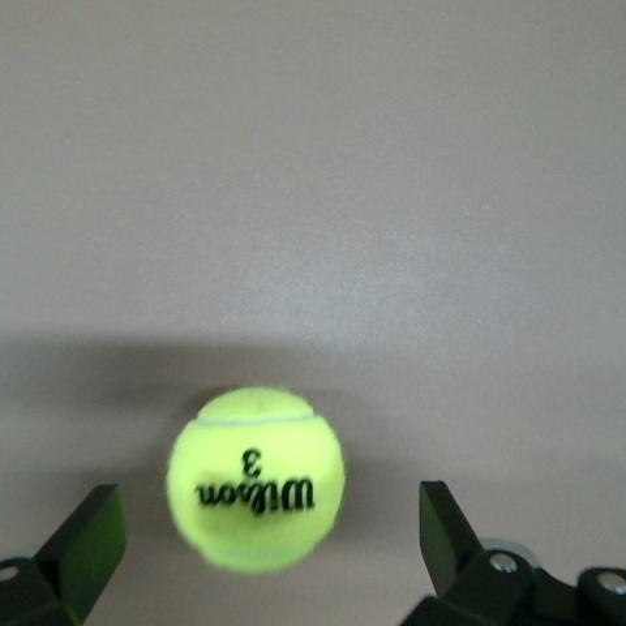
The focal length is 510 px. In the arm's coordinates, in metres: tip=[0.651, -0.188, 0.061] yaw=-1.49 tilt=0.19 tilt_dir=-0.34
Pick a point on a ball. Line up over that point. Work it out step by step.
Ball: pixel (257, 479)
Where the gripper would land: (271, 494)
Error right in the picture: about -0.005 m
Error up in the picture: about 0.005 m
Picture right, in the arm's axes = (cos(yaw), sin(yaw)) = (cos(-1.49), sin(-1.49)) = (0.081, -0.997)
Picture up, in the arm's axes = (-sin(yaw), cos(yaw)) = (0.997, 0.081)
Move = error right * picture right + error up * picture up = -0.005 * (0.081, -0.997) + 0.005 * (0.997, 0.081) = (0.005, 0.005) m
Target = tip + move = (0.651, -0.188) + (0.005, 0.005) = (0.656, -0.183) m
Length of the move = sqrt(0.005^2 + 0.005^2) = 0.007 m
Lined up to begin with (within 0.02 m)? 0.007 < 0.02, so yes
